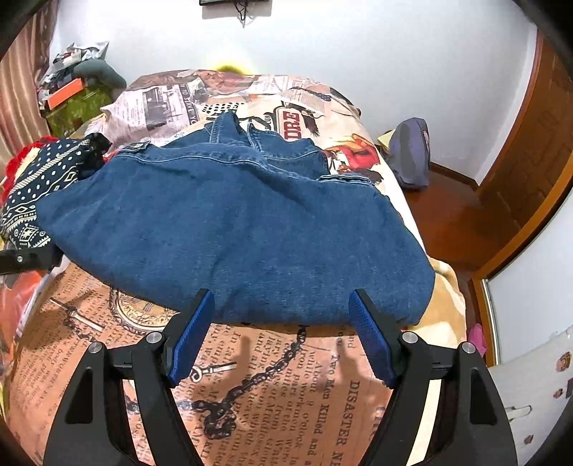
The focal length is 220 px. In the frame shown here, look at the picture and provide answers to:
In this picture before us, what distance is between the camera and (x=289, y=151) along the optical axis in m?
0.315

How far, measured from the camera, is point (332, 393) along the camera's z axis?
0.513 feet

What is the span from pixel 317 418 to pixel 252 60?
1.491 meters

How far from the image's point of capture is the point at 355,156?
16.48 inches

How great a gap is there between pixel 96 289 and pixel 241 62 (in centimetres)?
138.7

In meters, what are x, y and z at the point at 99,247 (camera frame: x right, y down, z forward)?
(-0.194, 0.011, 0.179)

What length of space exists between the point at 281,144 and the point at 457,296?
347 mm

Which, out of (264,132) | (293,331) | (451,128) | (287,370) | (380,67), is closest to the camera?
(287,370)

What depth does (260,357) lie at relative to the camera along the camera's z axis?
6.78 inches

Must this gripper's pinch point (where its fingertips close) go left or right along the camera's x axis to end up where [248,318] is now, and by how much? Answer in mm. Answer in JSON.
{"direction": "left", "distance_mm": 28}

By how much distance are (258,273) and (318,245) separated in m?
0.067

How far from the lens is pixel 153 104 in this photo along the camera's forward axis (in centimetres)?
43.5

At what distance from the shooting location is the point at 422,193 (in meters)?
1.200

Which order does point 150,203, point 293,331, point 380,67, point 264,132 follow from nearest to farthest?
point 293,331 → point 150,203 → point 264,132 → point 380,67

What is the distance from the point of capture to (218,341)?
172 millimetres

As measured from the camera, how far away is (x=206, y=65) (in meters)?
1.014

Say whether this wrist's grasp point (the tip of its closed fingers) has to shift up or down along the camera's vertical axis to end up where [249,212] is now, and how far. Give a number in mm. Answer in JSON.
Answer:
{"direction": "up", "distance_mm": 63}

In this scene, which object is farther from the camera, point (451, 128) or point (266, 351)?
point (451, 128)

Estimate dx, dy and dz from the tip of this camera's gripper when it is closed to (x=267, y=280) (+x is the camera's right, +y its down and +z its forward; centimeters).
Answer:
(-1.1, 0.1, 6.1)

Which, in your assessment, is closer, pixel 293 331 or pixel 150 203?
pixel 293 331

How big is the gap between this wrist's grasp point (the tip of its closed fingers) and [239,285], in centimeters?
6.3

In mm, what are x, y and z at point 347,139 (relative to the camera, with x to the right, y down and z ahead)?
(152, -218, 440)

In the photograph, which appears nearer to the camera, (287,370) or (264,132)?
(287,370)

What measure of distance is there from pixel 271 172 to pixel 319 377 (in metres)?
0.225

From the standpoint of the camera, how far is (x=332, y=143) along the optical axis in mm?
431

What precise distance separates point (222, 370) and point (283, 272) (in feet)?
0.338

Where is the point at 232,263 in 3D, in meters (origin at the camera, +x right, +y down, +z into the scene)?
(-0.041, 0.023, 0.192)
